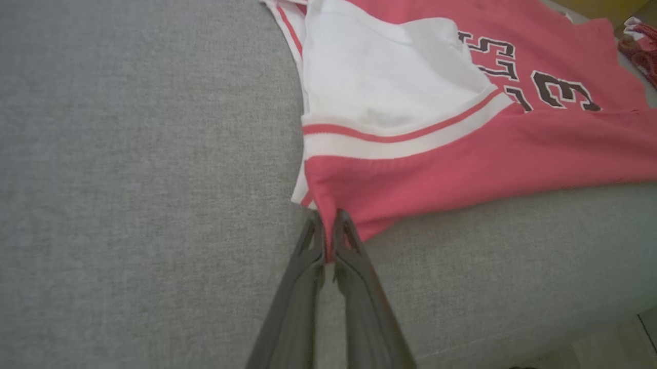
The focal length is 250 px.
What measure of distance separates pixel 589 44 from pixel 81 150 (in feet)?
1.559

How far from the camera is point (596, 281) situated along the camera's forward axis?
0.165m

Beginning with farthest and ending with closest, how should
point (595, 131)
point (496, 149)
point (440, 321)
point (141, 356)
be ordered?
point (595, 131), point (496, 149), point (440, 321), point (141, 356)

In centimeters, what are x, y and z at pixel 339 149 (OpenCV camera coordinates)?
(0.5, -2.0, 10.7)

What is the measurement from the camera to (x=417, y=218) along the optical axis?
136mm

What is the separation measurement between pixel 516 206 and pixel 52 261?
236mm

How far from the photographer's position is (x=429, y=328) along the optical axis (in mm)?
123

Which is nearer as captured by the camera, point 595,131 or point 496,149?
point 496,149

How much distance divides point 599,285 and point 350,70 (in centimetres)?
22.5

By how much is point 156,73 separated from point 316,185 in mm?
104

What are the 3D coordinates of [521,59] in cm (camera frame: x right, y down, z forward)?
(16.9, -11.8, 21.1)

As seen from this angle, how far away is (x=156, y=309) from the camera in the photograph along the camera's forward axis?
3.73 inches

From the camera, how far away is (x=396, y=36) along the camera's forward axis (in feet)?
0.563

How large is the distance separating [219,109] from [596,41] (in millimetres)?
443

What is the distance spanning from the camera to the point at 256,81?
0.451 ft

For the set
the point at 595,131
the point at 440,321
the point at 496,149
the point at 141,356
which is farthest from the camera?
the point at 595,131

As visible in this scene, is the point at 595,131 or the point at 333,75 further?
the point at 595,131

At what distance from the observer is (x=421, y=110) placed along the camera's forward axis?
0.472ft

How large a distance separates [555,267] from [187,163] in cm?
22.4

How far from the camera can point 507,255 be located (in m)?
0.147

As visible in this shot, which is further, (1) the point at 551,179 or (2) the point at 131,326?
(1) the point at 551,179

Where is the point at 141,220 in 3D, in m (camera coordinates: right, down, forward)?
(-0.077, 0.011, 0.102)

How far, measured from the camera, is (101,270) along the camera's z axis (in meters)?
0.093
